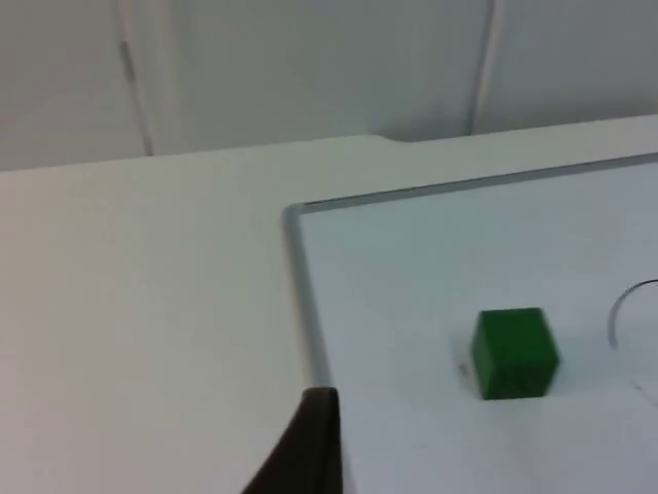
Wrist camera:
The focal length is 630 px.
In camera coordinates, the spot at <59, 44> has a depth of 61 centimetres.
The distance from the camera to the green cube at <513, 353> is 45 centimetres.
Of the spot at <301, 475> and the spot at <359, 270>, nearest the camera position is the spot at <301, 475>.
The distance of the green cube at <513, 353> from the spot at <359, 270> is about 18 centimetres.
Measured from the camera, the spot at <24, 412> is 48 centimetres away.
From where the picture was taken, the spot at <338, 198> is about 67 centimetres away.
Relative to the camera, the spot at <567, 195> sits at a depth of 66 centimetres.
